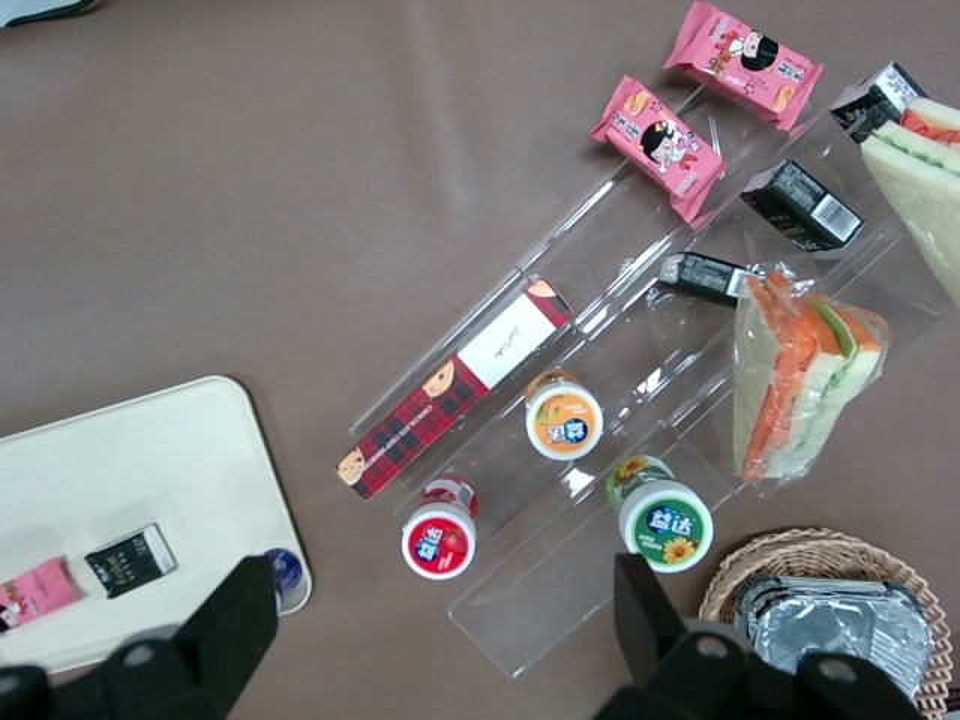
<question>What's the forward offset of the sandwich located at (x=933, y=179) from the fingertips along the tool axis, in cm? Reply in plain English.</question>
<answer>Something like 22.1 cm.</answer>
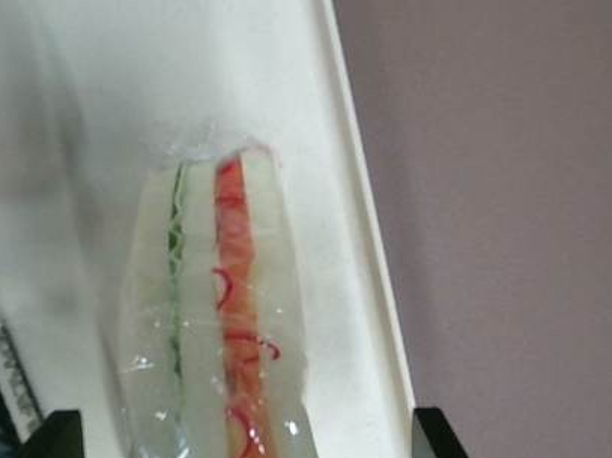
<question>What's the forward offset of the cream tray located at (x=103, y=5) from the fingertips along the tool axis, in cm? Reply in plain English.</question>
<answer>Something like 7.6 cm.</answer>
